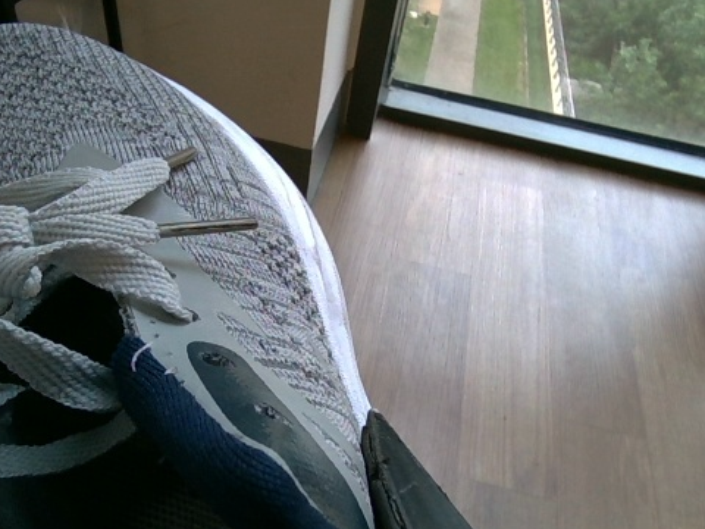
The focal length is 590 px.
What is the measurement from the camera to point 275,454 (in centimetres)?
6.4

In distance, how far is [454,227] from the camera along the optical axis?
3.120ft

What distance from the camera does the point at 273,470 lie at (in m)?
0.06

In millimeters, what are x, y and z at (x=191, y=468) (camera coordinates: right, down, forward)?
(-17, 22, 61)

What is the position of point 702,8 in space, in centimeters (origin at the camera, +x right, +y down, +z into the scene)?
(65.3, -47.8, 117.1)

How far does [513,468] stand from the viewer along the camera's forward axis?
653 millimetres

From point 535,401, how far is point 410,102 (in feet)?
2.40

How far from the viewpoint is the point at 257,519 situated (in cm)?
5.9

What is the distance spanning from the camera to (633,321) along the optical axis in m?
0.86

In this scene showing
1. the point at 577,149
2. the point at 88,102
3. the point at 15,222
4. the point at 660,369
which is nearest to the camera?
the point at 15,222

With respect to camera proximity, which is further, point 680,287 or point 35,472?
point 680,287

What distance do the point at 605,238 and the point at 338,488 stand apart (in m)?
1.02

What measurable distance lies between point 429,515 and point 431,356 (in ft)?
2.25

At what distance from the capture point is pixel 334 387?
93 millimetres

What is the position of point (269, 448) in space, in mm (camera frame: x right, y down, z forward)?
(-9, 21, 64)

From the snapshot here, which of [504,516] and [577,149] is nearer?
[504,516]

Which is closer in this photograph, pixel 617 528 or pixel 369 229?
pixel 617 528

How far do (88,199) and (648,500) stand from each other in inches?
28.37

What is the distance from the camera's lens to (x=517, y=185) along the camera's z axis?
1.09 meters

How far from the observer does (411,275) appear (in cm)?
84.7

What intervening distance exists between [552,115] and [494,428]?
2.861 ft

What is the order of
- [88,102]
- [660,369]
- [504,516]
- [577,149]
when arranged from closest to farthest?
1. [88,102]
2. [504,516]
3. [660,369]
4. [577,149]

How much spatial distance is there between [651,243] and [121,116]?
40.75 inches
